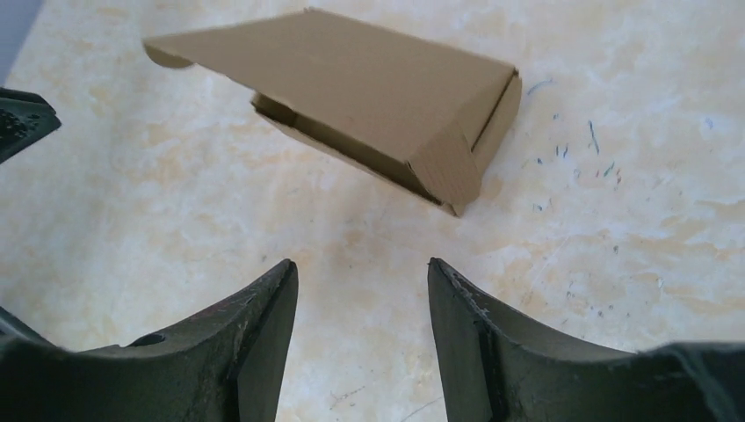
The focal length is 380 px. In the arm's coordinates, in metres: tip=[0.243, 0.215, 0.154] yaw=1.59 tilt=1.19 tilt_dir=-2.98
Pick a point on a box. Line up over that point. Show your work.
Box: at (396, 101)
Spot straight below the gripper: (429, 294)
Gap right in the picture: about 0.011 m, after correcting for the viewing angle (in raw pixels, the point is left of the landing spot)
Gap up in the picture: about 0.082 m
Picture right, in the arm's axes = (cos(yaw), sin(yaw)) = (cos(1.59), sin(1.59)) = (-0.019, 1.000)
Picture up, in the arm's axes = (-sin(yaw), cos(yaw)) = (-1.000, -0.019)
Move = gap right * picture right + gap up * picture up = 0.011 * (-0.019, 1.000) + 0.082 * (-1.000, -0.019) = (-0.082, 0.009) m
New position = tip + move = (0.243, 0.215) + (-0.082, 0.009) = (0.161, 0.224) m
Distance to move = sqrt((-0.082)^2 + 0.009^2) = 0.082 m
Lined up before moving (within 0.02 m)? 0.082 >= 0.02, so no
